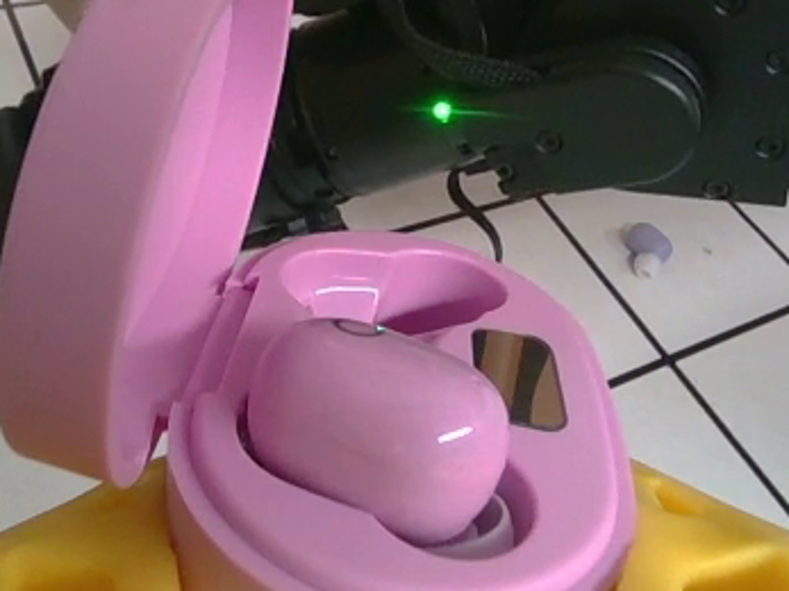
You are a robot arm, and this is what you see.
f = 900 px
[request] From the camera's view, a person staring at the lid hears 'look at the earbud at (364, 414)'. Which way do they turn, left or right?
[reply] Right.
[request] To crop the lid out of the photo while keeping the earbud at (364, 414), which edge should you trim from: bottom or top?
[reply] Top.
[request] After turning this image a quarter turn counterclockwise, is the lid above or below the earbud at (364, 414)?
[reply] Below.
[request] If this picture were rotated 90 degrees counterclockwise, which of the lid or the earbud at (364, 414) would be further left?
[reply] The lid.
